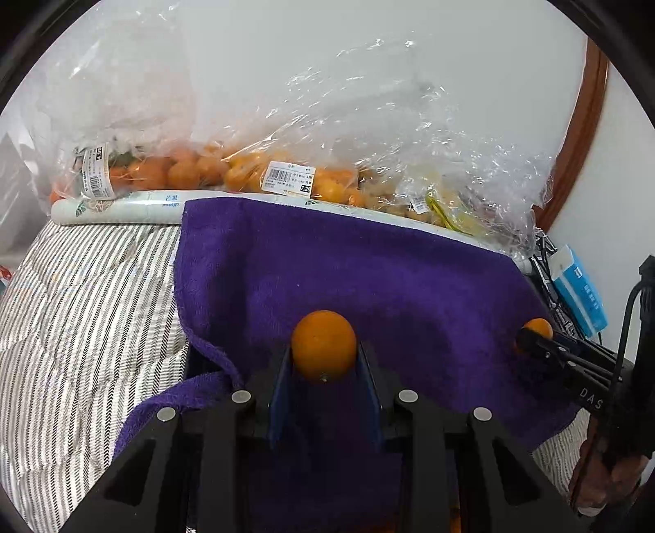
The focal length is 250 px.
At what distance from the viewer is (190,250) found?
13.8 cm

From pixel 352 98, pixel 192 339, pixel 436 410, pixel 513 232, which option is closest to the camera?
pixel 436 410

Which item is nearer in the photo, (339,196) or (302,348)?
(302,348)

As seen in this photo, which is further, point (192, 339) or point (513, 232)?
point (513, 232)

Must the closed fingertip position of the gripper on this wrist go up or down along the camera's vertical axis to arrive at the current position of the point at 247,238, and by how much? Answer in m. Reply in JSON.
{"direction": "up", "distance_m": 0.069}

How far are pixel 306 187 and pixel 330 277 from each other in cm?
11.1

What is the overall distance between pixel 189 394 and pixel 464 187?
0.36 m

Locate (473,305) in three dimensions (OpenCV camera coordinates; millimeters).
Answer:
(151, 20, 221)

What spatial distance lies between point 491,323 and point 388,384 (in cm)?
19.3

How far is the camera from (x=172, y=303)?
153 millimetres

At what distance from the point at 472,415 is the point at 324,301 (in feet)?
0.42

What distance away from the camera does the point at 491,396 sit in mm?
152

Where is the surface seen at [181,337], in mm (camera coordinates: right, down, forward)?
(-89, 33, 138)

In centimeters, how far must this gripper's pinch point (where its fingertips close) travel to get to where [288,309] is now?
4.6

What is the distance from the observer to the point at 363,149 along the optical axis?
27.7 centimetres

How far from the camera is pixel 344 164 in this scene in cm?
28.2

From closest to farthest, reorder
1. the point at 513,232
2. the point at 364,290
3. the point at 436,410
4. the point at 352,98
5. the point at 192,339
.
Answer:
1. the point at 436,410
2. the point at 192,339
3. the point at 364,290
4. the point at 352,98
5. the point at 513,232

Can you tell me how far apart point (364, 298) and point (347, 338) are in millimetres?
84

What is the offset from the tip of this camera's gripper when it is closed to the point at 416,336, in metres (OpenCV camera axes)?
(0.070, 0.004, 0.047)

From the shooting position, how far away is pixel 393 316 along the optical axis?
0.19 m

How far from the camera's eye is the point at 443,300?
0.21m

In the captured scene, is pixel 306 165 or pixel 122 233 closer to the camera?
pixel 122 233

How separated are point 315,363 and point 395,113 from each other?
1.031ft

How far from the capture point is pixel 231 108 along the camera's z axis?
0.23m

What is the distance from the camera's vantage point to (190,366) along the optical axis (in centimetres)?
9.5

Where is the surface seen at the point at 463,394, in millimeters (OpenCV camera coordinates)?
(101, 79, 150)

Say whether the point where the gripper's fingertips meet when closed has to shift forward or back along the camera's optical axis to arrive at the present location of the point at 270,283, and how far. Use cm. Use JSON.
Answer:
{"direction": "forward", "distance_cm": 4.6}
